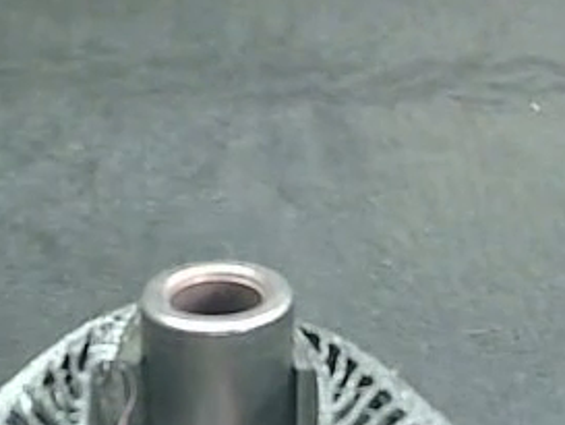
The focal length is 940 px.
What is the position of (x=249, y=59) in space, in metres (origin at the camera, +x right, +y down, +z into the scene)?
(-0.010, -0.046, 0.280)

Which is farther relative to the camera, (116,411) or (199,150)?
(199,150)

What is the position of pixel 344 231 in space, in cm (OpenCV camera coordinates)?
(1.7, 0.5, 26.0)

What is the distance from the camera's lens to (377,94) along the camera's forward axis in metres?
0.28

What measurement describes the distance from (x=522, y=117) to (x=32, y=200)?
15.1 centimetres

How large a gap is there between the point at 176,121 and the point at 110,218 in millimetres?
37

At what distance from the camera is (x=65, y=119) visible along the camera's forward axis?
0.26 metres

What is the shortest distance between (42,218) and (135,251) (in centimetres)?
2.5

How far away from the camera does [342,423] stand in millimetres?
109

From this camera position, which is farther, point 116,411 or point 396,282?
point 396,282

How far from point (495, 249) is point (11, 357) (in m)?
0.14

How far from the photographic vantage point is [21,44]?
262 mm

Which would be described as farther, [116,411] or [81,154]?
[81,154]

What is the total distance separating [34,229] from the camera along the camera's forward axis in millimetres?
238

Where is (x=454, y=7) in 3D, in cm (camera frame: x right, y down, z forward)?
(5.6, -6.7, 31.0)

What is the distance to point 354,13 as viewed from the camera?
0.30 metres

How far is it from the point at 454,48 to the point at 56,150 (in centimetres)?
13.1

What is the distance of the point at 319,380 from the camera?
117 mm

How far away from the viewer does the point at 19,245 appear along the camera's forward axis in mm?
235

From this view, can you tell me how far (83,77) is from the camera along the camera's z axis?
0.26m

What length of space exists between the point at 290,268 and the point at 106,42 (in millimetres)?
86
